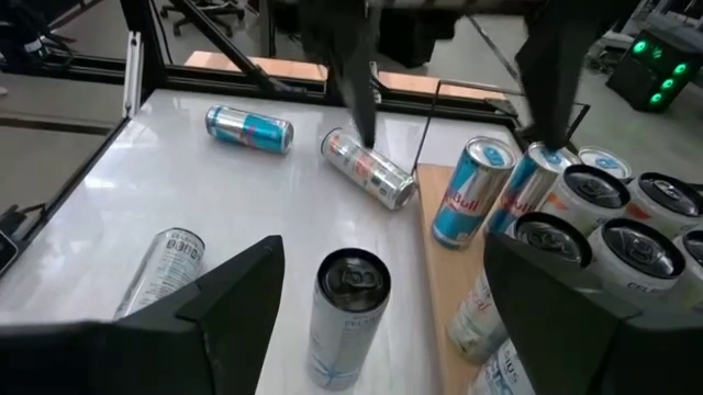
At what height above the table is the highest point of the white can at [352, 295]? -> approximately 0.157 m
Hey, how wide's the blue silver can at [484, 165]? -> approximately 0.049 m
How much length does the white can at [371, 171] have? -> approximately 0.165 m
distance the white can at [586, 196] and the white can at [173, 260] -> approximately 0.390 m
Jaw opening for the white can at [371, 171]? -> approximately 0.055 m
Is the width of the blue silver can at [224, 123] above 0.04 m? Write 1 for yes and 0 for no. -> 1
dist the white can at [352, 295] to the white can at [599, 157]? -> approximately 0.316 m
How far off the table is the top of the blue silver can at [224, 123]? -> approximately 0.053 m
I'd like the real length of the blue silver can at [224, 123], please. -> approximately 0.141 m
